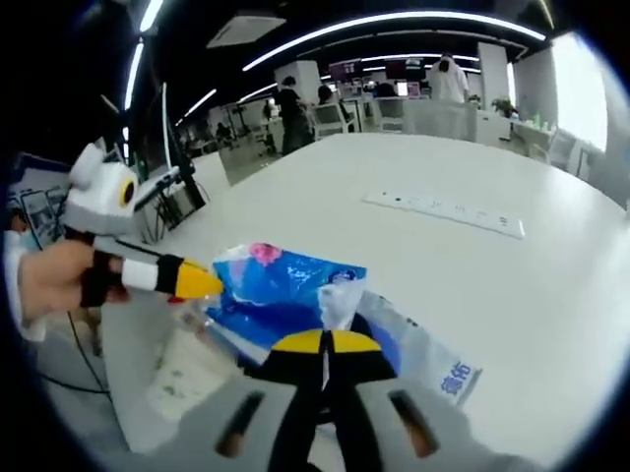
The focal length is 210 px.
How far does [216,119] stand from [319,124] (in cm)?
358.7

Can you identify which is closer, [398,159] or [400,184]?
[400,184]

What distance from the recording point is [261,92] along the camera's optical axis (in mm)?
4121

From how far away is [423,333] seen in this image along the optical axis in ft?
0.493

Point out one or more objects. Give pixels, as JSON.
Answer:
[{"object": "white paper cup", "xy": [184, 370]}]

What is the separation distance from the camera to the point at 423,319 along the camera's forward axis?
17.5 cm

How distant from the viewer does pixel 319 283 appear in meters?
0.157

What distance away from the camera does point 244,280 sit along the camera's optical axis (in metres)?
0.179

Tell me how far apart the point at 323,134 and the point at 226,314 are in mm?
2793

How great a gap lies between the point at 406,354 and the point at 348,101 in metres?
3.661

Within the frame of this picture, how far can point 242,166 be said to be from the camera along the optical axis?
158.67 inches

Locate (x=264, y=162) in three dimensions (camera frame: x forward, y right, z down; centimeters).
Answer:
(382.5, -119.3, -153.2)

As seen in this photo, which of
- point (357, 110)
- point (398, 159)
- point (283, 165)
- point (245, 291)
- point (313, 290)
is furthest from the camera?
point (357, 110)

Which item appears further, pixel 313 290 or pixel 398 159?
pixel 398 159

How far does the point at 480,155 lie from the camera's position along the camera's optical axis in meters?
0.479

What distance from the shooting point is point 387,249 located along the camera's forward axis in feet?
0.858

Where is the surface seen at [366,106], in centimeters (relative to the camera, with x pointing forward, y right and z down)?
(327.2, 81.2, -251.0)
